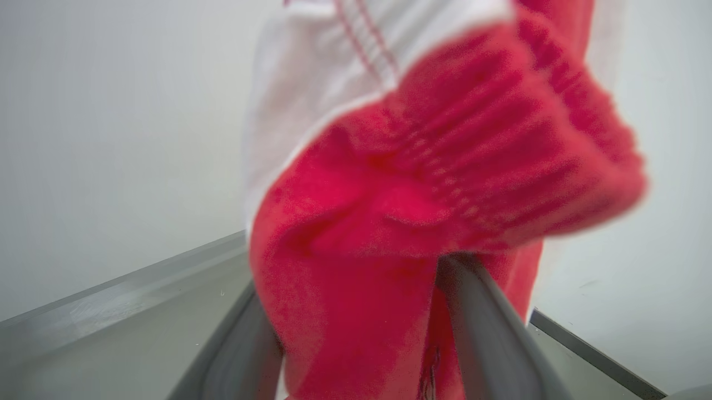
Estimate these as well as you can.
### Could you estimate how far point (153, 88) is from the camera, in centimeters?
54.4cm.

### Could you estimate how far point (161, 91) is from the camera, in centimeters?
55.5cm.

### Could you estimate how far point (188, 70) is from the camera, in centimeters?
56.8cm.

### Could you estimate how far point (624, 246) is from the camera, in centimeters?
54.3cm.

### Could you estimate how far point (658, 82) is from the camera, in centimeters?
44.7cm.

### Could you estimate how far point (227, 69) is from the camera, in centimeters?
61.6cm.

